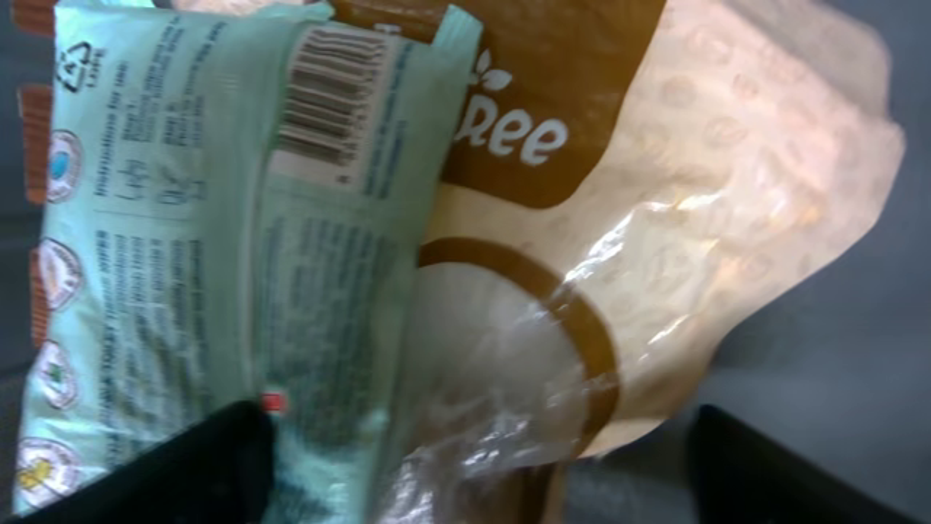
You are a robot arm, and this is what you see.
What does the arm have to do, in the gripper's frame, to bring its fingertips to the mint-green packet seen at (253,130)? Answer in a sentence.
1.3 inches to the left, 2.3 inches up and 0.3 inches forward to get there.
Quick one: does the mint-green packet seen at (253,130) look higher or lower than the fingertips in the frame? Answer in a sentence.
In the frame, the mint-green packet seen at (253,130) appears higher than the fingertips.
